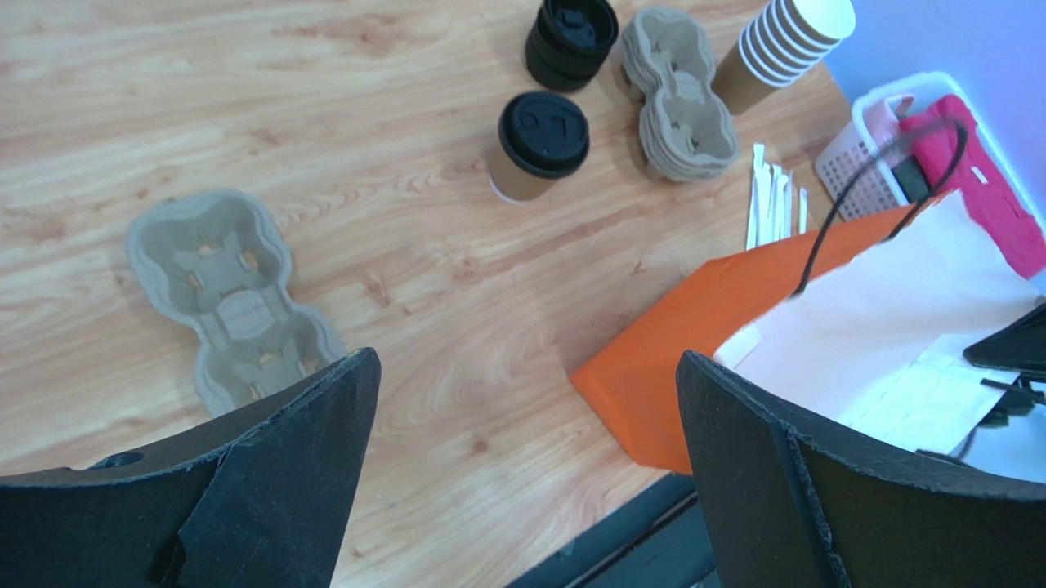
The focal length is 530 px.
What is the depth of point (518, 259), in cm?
55.2
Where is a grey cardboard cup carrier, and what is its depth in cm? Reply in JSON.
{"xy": [208, 254], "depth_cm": 45.0}
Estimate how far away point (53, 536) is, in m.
0.050
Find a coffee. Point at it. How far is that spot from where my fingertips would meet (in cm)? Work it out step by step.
Where the fingertips would meet: pixel (527, 366), depth ≈ 14.9 cm
Coffee: pixel (539, 153), depth ≈ 47.0 cm
Ahead = object depth - fingertip depth = 47.0 - 14.9 = 32.1 cm
Right of the fingertips ≈ 0.9 cm
Down from the fingertips ≈ -14.8 cm
Straight-line distance = sqrt(ahead^2 + right^2 + down^2) = sqrt(32.1^2 + 0.9^2 + (-14.8)^2) = 35.4 cm
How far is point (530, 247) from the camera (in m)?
0.561
